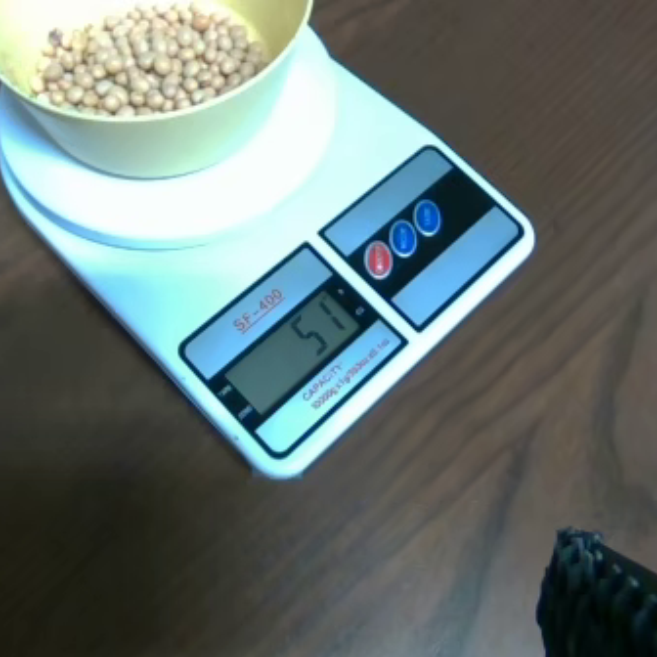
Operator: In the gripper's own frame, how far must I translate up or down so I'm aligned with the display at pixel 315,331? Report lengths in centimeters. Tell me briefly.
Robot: It's 2.4 cm down in the gripper's frame.
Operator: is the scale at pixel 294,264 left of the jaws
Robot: No.
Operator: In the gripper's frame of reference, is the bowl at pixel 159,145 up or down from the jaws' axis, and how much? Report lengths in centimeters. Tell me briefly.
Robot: It's 4.1 cm up in the gripper's frame.
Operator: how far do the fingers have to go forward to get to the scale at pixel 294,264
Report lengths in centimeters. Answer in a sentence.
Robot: Projected onto the approach axis, the distance from the fingertips to the scale at pixel 294,264 comes to 16.3 cm.
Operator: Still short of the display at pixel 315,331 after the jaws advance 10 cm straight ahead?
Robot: Yes.
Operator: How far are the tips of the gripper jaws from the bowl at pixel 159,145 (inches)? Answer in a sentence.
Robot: From the end effector fingertips to the bowl at pixel 159,145 it is 6.3 in.
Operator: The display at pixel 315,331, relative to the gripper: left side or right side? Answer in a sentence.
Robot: The side of the gripper that the display at pixel 315,331 is on is the right.
